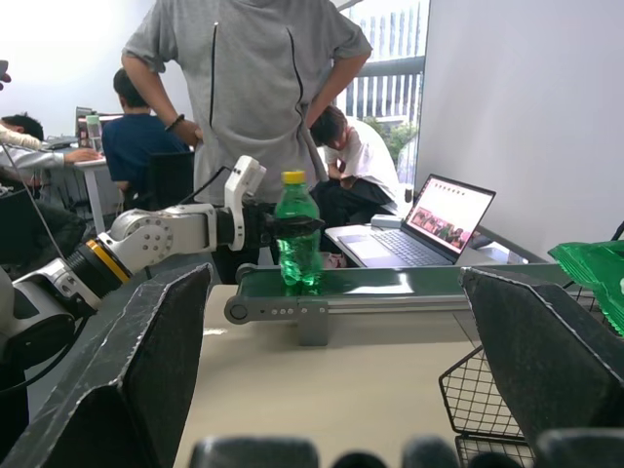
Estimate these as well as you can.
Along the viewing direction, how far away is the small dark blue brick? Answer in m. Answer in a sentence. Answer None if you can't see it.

None

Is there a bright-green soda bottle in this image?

yes

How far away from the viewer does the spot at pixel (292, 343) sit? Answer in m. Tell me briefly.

Looks like 0.522 m.

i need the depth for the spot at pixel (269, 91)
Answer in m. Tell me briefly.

Approximately 0.961 m.

